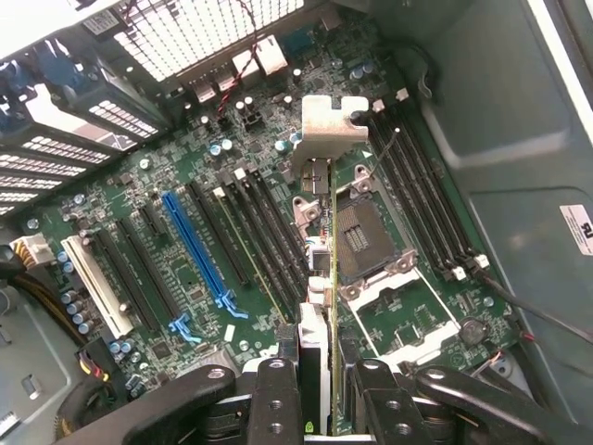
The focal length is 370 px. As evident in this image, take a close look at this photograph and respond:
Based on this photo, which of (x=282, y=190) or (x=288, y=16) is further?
(x=282, y=190)

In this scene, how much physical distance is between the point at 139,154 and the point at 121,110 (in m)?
0.078

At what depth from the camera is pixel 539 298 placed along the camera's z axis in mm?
260

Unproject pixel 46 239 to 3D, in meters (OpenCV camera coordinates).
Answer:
(-0.197, 0.010, 0.286)

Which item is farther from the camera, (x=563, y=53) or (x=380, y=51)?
(x=380, y=51)

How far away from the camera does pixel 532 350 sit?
0.305 m

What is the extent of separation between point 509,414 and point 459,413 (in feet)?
0.046

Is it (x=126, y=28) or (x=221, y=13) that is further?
(x=221, y=13)

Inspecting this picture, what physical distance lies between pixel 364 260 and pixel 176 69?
0.639 feet

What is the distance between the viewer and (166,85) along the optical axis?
25.1 cm

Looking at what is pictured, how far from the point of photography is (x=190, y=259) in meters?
0.290

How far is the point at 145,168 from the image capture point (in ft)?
0.932

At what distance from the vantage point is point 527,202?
0.222m

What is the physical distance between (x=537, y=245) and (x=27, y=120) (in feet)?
0.985

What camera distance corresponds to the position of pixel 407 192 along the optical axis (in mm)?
291

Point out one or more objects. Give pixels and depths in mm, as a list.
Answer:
- green motherboard [185,214]: 286 mm

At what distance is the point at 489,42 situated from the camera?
0.624 ft

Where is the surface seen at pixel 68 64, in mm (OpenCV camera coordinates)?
(-103, -74, 163)
